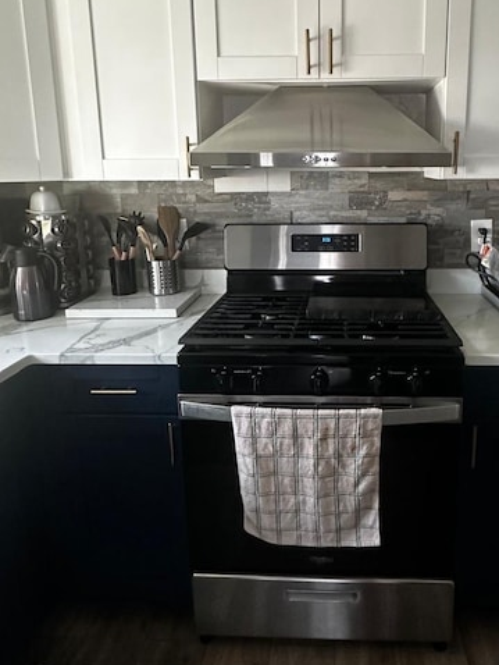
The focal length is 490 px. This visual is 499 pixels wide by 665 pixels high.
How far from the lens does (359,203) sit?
6.26 ft

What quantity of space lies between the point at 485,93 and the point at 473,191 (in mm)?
480

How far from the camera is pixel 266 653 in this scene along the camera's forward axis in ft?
5.82

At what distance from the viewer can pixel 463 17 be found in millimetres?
1336

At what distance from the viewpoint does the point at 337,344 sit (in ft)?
4.70

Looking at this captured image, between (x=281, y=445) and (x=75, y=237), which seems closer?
(x=281, y=445)

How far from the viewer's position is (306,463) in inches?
57.5

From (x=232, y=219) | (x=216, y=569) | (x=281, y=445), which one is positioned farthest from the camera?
(x=232, y=219)

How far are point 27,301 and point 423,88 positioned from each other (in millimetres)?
1604

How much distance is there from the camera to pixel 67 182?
84.7 inches

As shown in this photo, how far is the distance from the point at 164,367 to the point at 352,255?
2.78ft

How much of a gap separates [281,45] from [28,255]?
1128 millimetres

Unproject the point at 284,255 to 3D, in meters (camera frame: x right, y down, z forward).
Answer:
(0.15, -0.32, 1.97)

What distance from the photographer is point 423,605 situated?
163cm

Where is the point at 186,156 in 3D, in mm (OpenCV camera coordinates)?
(-209, -607, 1657)

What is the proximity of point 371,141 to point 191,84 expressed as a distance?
0.64 metres

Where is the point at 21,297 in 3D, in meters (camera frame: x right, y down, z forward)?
(-0.77, -0.14, 1.85)

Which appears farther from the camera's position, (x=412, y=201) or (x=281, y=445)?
(x=412, y=201)

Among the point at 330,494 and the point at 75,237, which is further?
the point at 75,237

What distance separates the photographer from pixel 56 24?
162cm

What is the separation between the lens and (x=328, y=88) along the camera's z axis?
62.9 inches

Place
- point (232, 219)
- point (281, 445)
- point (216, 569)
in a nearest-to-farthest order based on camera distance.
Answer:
point (281, 445) → point (216, 569) → point (232, 219)

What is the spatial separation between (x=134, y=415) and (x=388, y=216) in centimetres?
118
